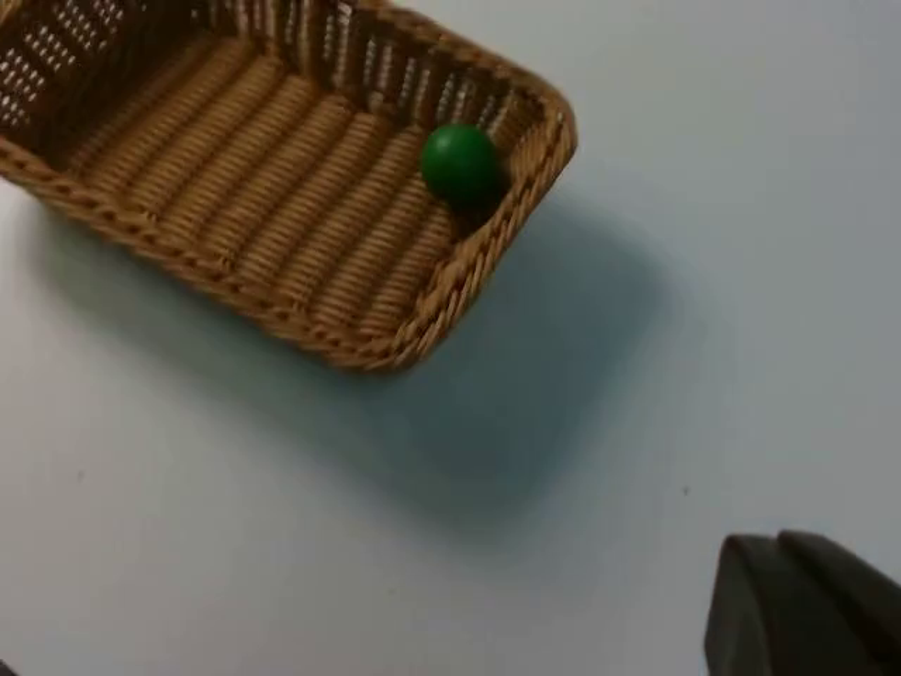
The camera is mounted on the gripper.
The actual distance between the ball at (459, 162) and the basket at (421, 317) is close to 4 inches.
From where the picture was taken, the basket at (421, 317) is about 15 inches away.
